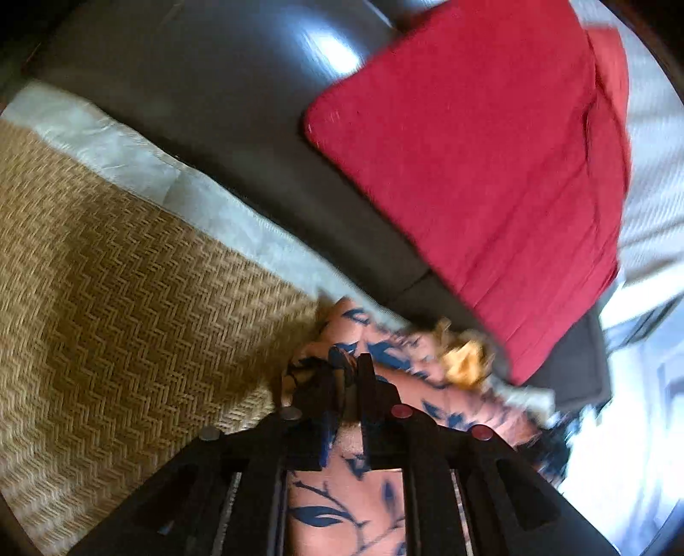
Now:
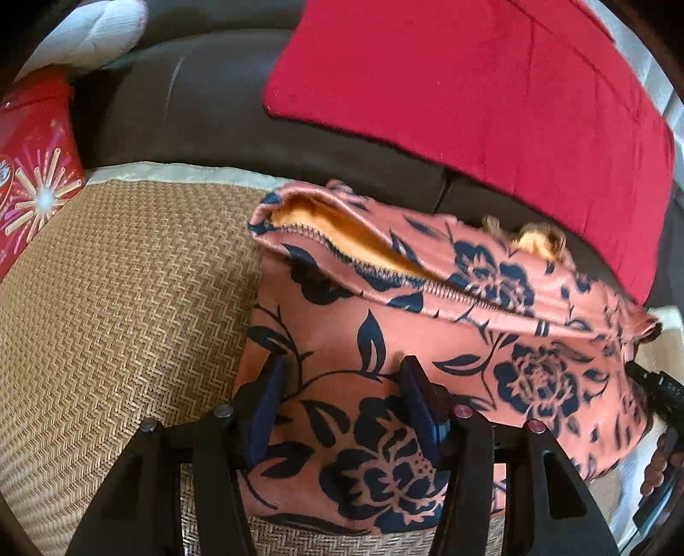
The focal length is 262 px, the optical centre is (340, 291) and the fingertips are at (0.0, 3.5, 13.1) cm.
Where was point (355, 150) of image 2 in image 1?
[374, 230]
